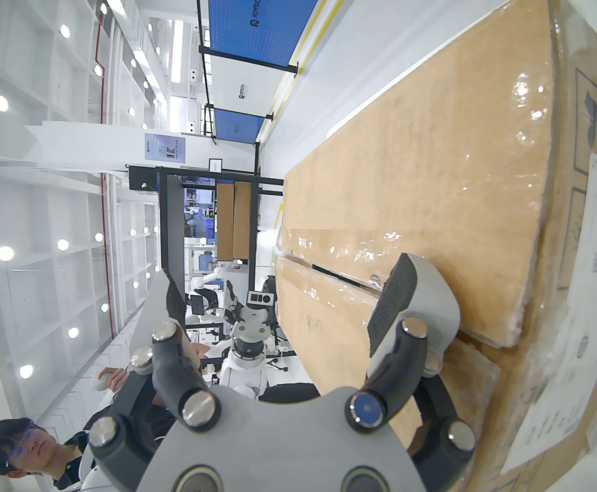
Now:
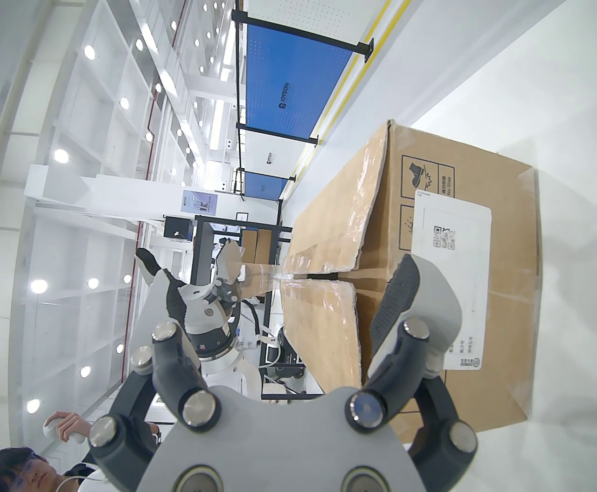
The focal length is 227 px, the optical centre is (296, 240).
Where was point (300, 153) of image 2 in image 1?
[277, 84]
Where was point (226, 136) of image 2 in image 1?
[189, 65]
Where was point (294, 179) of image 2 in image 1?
[271, 117]
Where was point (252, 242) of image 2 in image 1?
[228, 196]
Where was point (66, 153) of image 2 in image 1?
[5, 100]
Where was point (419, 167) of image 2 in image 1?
[595, 104]
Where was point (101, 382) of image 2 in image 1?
[92, 340]
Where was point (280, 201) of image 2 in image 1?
[256, 144]
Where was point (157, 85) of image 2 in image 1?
[102, 5]
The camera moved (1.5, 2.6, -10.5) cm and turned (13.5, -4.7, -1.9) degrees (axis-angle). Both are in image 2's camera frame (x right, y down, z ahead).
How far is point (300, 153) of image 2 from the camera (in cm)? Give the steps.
Match in image 1: (277, 84)
Lens distortion: small
Without the rotation = (277, 84) rotated by (-13.5, 4.7, 1.9) degrees = (301, 153)
Shift in x = 301 - 300 = 1 px, too small to triangulate
Depth ~ 281.1 cm
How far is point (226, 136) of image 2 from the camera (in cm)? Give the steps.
Match in image 1: (189, 65)
Lens distortion: too large to triangulate
Depth ~ 509.2 cm
